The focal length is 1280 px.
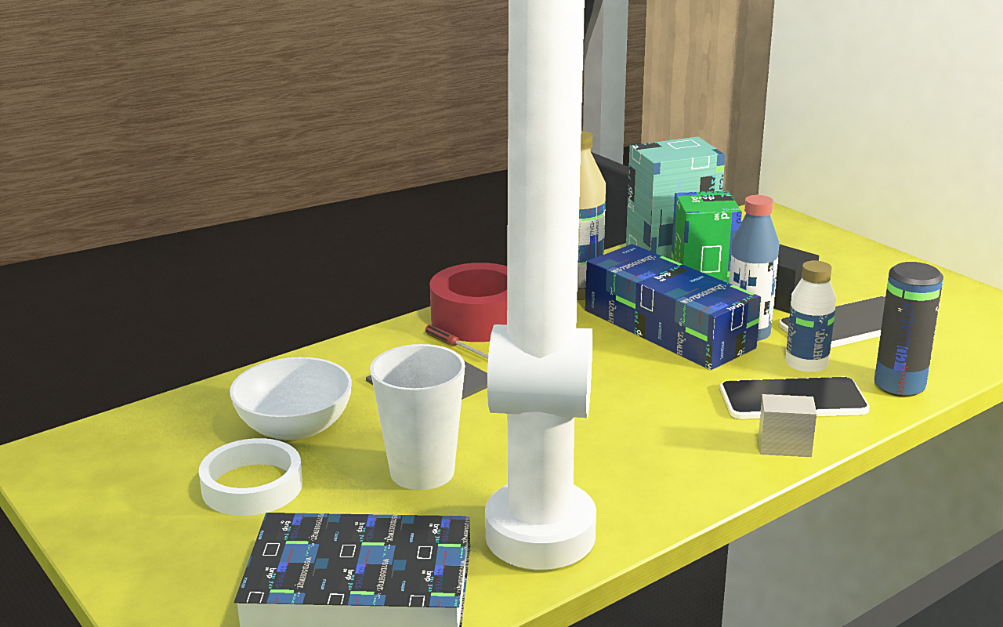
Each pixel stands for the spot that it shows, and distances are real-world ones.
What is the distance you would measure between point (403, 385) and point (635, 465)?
23.4cm

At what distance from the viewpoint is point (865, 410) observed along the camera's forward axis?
1300 millimetres

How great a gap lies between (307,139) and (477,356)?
3010 mm

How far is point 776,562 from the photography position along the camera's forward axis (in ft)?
6.696

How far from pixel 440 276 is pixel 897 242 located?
2.014ft

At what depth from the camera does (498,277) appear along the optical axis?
4.965 feet

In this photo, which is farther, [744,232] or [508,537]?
[744,232]

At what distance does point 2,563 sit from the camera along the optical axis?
264.0 centimetres

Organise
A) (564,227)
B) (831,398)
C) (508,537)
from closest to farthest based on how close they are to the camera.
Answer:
(564,227)
(508,537)
(831,398)

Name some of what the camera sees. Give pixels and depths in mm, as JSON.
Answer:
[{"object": "screwdriver", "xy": [449, 338], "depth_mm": 1442}, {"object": "box", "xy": [705, 231], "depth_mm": 1481}]

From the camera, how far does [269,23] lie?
160.67 inches

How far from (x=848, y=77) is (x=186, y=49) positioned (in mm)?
2779

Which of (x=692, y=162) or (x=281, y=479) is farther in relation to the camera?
(x=692, y=162)

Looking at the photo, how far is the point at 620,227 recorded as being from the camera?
3.114 meters

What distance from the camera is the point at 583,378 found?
3.302 feet

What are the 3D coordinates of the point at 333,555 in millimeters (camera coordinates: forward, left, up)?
(1050, 138, -198)

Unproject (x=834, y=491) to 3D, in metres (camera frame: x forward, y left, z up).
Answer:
(1.892, -0.492, -0.263)

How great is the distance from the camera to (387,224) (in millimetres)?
4253
